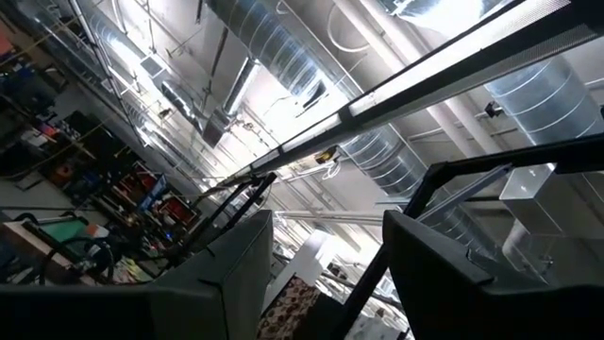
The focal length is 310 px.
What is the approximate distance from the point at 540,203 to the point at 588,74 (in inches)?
31.07

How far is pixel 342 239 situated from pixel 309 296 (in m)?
1.074

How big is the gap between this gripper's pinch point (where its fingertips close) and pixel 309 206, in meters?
5.118

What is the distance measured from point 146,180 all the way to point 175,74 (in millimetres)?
1683

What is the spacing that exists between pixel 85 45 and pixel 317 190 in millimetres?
4306

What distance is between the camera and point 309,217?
497.5 cm

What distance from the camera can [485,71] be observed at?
1.037 meters

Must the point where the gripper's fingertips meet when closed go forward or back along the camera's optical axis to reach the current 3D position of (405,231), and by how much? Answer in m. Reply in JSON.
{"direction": "back", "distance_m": 0.023}

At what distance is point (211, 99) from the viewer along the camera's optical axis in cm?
471.6

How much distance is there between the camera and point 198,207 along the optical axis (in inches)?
191.77

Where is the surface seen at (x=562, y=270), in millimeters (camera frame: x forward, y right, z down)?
(2634, 2257, 853)

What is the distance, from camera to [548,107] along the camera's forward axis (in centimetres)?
143.6

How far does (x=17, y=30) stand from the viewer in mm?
4429

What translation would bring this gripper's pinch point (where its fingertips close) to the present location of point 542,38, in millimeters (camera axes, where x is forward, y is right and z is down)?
(707, 633, -382)

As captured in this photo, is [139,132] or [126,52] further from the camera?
[139,132]

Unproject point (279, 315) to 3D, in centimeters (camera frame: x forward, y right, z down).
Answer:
(433.9, -34.7, 204.0)

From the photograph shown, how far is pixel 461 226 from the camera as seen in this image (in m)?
2.827

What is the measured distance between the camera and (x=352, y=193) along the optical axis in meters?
4.112

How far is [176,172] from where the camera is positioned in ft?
16.967

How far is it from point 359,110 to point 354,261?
11.379 feet

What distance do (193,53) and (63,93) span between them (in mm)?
2418

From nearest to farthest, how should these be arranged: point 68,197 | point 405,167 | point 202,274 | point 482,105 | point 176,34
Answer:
point 202,274 < point 482,105 < point 405,167 < point 176,34 < point 68,197

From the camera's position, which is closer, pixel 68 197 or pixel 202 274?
pixel 202 274

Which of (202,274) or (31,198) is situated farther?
(31,198)

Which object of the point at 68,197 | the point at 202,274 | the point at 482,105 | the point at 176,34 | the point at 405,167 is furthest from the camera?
the point at 68,197

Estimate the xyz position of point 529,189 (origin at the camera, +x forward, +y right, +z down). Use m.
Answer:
(1.971, 1.471, 0.109)

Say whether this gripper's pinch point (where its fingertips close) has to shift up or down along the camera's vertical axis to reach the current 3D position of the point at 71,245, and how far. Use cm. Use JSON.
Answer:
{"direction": "down", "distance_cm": 37.1}
